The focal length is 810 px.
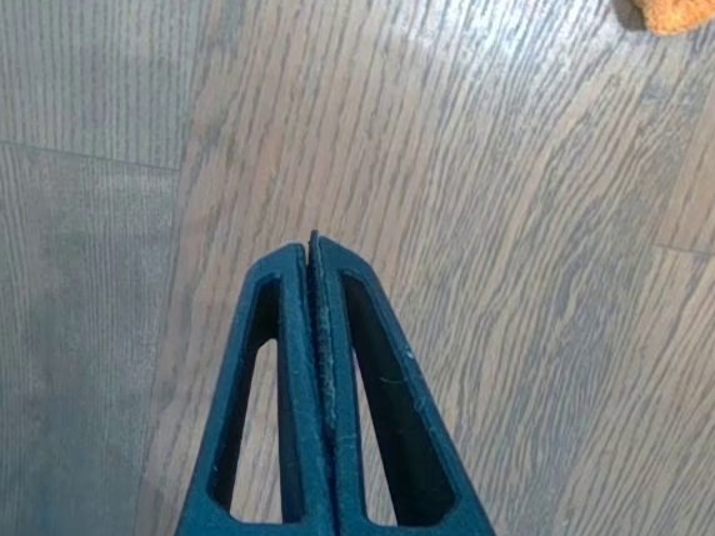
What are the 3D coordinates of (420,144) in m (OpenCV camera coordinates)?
(0.030, -0.064, 0.422)

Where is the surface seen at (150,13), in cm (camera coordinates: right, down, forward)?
(-10.2, -12.6, 38.8)

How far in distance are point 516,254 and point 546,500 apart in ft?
0.535

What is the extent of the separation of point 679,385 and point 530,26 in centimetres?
22.3

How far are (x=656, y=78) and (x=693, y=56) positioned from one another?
1.9cm

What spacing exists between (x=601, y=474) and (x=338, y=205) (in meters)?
0.234

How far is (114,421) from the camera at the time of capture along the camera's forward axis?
459mm

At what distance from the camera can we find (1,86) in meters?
0.392

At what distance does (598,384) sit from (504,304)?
0.078 meters

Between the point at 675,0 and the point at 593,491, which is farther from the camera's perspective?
the point at 593,491

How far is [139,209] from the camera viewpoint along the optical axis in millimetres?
419

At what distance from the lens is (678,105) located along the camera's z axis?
1.411 feet

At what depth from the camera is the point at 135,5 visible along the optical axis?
1.266ft

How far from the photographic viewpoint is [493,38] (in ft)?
1.342

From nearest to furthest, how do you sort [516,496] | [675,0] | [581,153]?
[675,0]
[581,153]
[516,496]

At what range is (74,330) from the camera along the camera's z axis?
438mm

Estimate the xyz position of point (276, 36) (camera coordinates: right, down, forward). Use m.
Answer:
(-0.041, -0.114, 0.397)

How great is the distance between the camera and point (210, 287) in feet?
1.432

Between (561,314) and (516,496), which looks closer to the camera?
(561,314)

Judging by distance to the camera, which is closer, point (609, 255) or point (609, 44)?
point (609, 44)

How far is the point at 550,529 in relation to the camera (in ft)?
1.688

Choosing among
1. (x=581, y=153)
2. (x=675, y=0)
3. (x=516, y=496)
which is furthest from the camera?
(x=516, y=496)

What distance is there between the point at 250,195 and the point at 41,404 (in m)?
0.177
